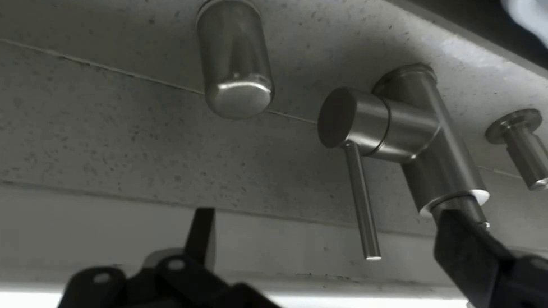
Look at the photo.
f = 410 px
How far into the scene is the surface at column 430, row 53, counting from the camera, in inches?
approximately 13.5 in
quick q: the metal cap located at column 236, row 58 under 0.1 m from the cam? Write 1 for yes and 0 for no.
0
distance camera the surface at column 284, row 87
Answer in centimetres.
approximately 34.7 cm
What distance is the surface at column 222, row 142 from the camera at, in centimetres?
approximately 31.5 cm
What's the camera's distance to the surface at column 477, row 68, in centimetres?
approximately 36.8 cm
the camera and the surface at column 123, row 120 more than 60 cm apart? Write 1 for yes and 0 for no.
0
